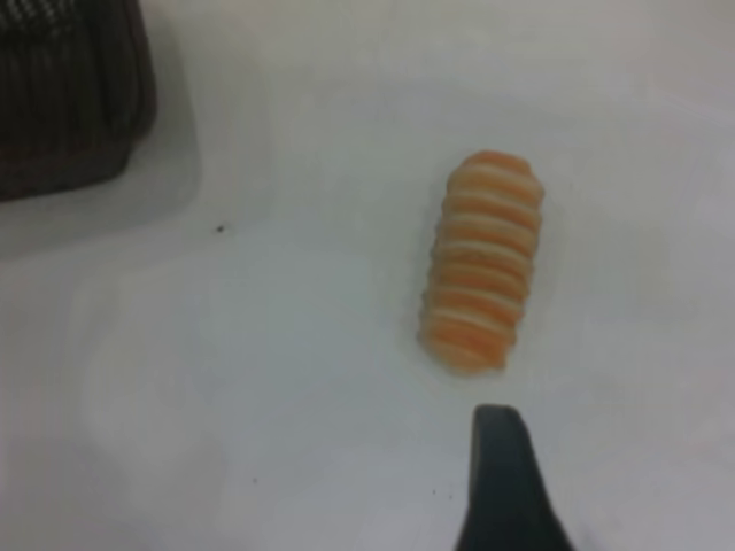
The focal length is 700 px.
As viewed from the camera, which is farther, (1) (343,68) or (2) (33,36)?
(1) (343,68)

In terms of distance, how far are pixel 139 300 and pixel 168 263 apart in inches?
1.24

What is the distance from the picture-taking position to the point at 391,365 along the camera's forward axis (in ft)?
1.447

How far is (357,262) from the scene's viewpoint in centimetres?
47.1

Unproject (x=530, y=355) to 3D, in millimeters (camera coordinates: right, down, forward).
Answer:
(105, 46, 436)

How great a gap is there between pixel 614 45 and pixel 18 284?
46.1cm

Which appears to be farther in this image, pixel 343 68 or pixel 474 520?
pixel 343 68

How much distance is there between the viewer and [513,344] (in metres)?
0.438

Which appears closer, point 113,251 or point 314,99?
point 113,251

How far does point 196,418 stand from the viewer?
17.28 inches

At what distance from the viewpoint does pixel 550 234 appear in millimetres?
467

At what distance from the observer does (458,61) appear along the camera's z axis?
52.9cm

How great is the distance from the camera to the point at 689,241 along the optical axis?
1.498 feet

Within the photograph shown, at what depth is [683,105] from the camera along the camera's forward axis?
19.57 inches

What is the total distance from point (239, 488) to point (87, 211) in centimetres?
23.0

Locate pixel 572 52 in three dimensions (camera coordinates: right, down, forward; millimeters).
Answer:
(156, -170, 523)

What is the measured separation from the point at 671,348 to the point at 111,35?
397 millimetres

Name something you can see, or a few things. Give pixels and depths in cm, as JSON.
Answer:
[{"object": "basket", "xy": [69, 93], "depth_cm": 47.5}, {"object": "bread", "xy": [482, 277], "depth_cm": 41.4}]
